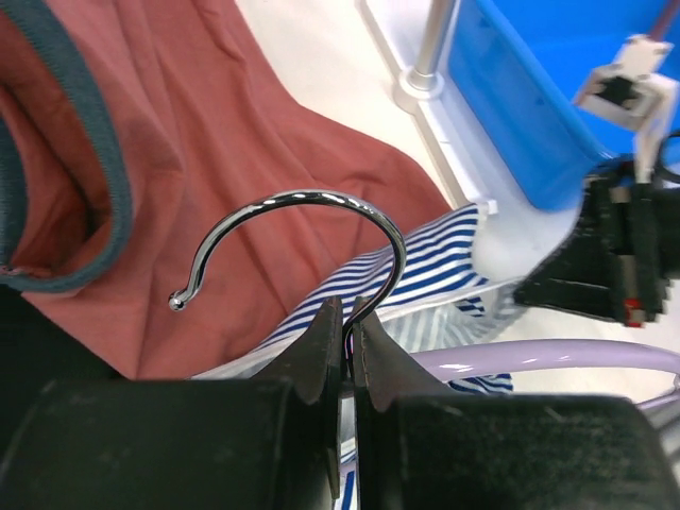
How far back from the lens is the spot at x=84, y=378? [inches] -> The camera is 10.5 inches from the spot at x=84, y=378.
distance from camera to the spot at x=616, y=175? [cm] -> I'd estimate 24.1 centimeters.
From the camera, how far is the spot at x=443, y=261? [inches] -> The spot at x=443, y=261 sits about 12.4 inches away.
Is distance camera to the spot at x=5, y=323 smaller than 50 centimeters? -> yes
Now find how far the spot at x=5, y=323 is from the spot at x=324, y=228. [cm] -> About 24.1 centimeters apart.
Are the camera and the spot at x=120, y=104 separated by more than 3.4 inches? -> yes
